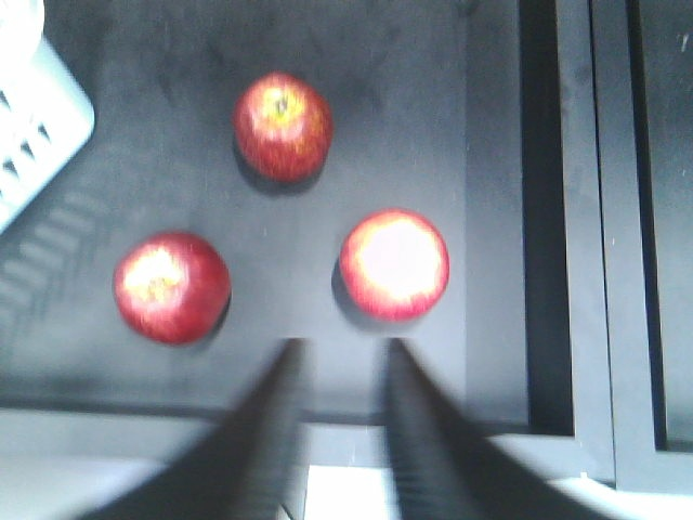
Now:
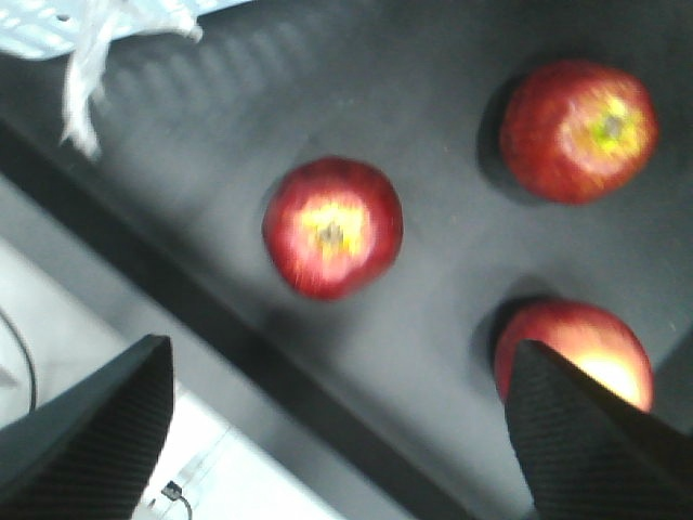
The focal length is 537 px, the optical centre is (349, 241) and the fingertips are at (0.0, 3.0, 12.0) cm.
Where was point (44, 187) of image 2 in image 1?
out of view
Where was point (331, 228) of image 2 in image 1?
[154, 278]
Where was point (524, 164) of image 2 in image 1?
[261, 163]
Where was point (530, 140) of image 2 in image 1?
[250, 146]
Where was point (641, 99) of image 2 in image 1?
[282, 78]
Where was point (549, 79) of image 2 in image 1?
[236, 108]
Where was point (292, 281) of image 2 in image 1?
[154, 330]
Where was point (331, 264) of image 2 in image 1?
[168, 298]
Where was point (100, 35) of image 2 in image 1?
out of view
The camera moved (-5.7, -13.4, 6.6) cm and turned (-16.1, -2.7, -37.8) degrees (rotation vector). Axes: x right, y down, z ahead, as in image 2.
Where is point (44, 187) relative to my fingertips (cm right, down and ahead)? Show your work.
Same point in image 1: out of view, so can't triangulate
Estimated depth: about 30.6 cm
Right of the camera: about -17.2 cm
Down from the camera: about -3.0 cm
From the fingertips = (right, down, depth) - fingertips = (-17.2, -3.0, 30.6) - (0.0, 3.0, 12.0) = (-17.2, -6.0, 18.6) cm
Between the fingers? no
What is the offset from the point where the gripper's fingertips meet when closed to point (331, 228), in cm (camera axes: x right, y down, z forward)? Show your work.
Same point in image 1: (154, 278)
Lens distortion: small
Without the rotation = (154, 278) rotated by (16.1, 2.7, 37.8) degrees = (240, 11)
Disparity in y = 11 - 228 = -217 px
Pixels from centre = 11 - 241 = -230 px
Depth = (focal length * move down - pixels from centre * move ahead) / disparity = (537 * (-13.4) - (-230) * 6.6) / (-217) = (-7195.8 - (-1518)) / (-217) = -5677.8 / (-217) = 26.2 cm
Right of the camera = (x - centre x) * depth / focal length = (331 - 349) * 26.2 / 537 = -0.9 cm
Down from the camera = (y - centre y) * depth / focal length = (228 - 241) * 26.2 / 537 = -0.6 cm
From the fingertips = (right, down, depth) - fingertips = (-0.9, -0.6, 26.2) - (0.0, 3.0, 12.0) = (-0.9, -3.6, 14.2) cm
Between the fingers? no
